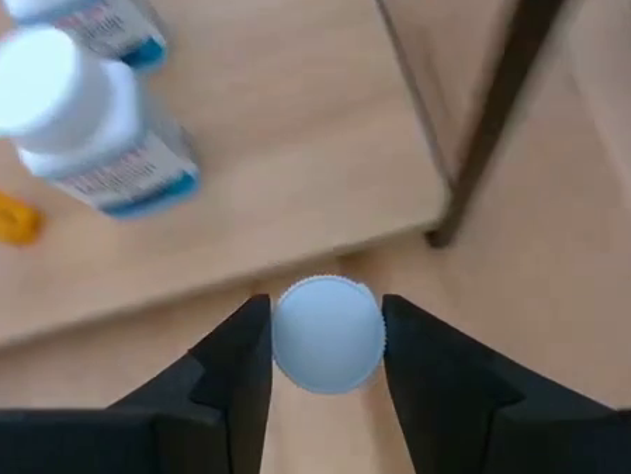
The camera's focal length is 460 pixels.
Query: the depth at the pale blue bottle near <326, 335>?
A. 10.1 centimetres
B. 15.7 centimetres
Result: A
Query: how much further back is pixel <89, 362> compared to pixel <426, 466>
A. 16.5 centimetres
B. 11.4 centimetres
Result: A
Query: how much behind pixel <231, 319> is pixel <553, 252>
A. 28.7 centimetres
B. 13.5 centimetres
Result: B
Query: Distance of pixel <339, 251> from the lens?
A. 13.7 centimetres
B. 27.6 centimetres
C. 19.5 centimetres
D. 9.6 centimetres
Result: C
Query: Along the optical axis, what's the offset from pixel <176, 411> to pixel <370, 404>?
A. 31.1 centimetres
B. 59.8 centimetres
C. 16.2 centimetres
Result: C
